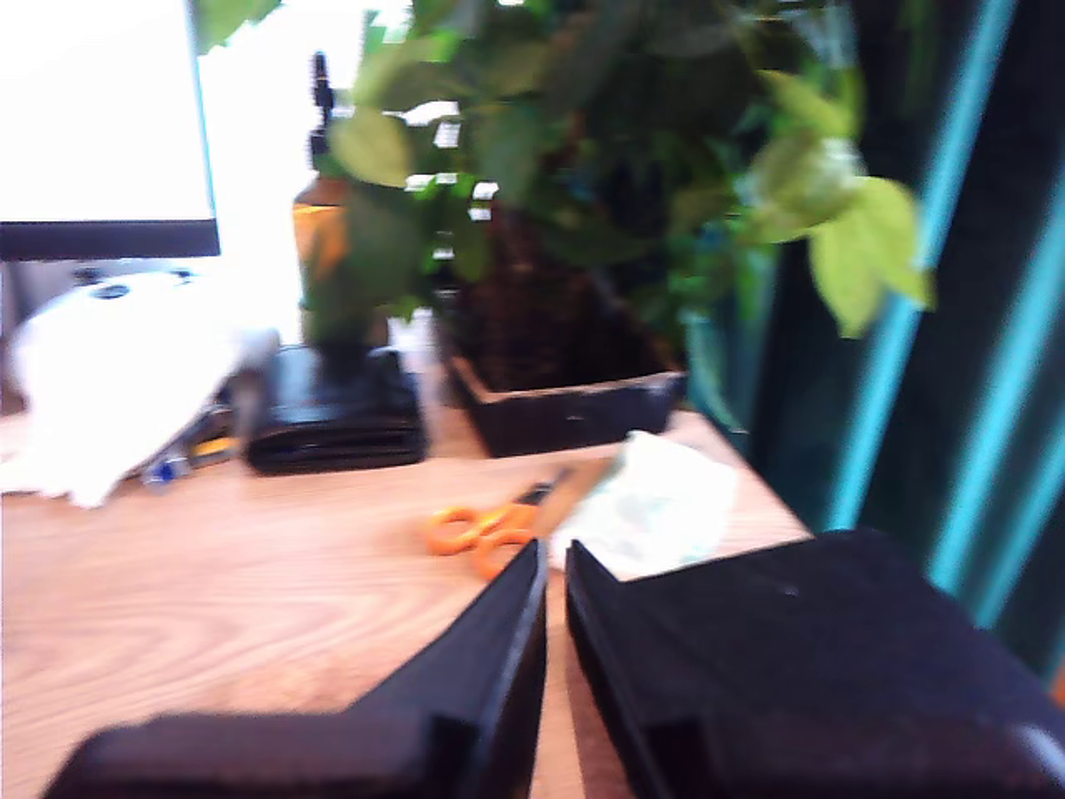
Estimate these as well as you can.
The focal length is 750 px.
**With y measured upward from the image's bottom edge, which of the potted plant or the black wallet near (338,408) comes first when sorting by y descending?**
the potted plant

**A point one quarter of the way from the potted plant toward the black wallet lies on which side of the potted plant, right or left?**
left

**To spot the black wallet near the beginning of an edge-to-edge sweep of the photo, should the sweep begin at the left or right edge?**
left

